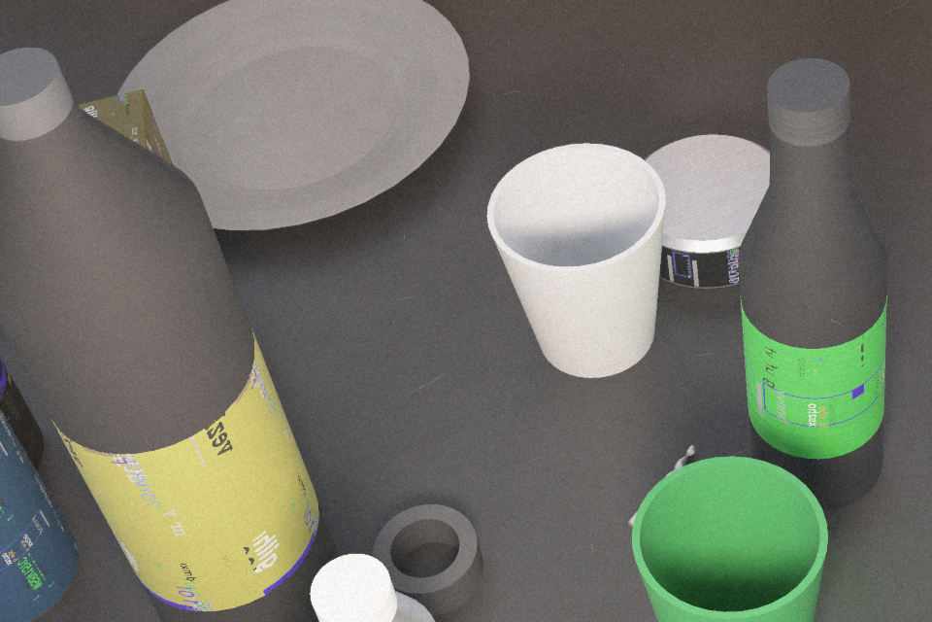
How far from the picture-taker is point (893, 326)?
0.861m

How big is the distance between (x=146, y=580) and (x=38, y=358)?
15.8 cm

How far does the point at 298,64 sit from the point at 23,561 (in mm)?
389

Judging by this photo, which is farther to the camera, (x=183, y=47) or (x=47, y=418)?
(x=183, y=47)

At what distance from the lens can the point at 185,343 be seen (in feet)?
2.142

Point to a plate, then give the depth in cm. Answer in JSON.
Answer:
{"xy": [303, 103], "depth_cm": 103.9}

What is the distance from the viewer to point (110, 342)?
634 mm

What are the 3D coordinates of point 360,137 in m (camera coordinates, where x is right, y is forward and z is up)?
(-0.061, 1.011, 0.100)

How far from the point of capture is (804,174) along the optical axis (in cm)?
66.0

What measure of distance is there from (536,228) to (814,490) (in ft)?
0.625

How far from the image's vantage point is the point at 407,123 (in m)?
1.005

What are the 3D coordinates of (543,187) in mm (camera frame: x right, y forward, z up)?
(38, 857, 61)

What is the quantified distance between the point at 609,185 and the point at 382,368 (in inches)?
5.93

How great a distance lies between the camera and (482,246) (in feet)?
3.092

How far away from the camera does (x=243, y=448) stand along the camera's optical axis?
2.319ft

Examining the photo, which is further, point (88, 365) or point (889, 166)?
point (889, 166)

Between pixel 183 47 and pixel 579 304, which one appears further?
pixel 183 47

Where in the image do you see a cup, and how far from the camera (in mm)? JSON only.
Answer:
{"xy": [580, 228], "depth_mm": 878}

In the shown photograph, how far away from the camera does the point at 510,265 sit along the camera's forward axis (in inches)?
32.22
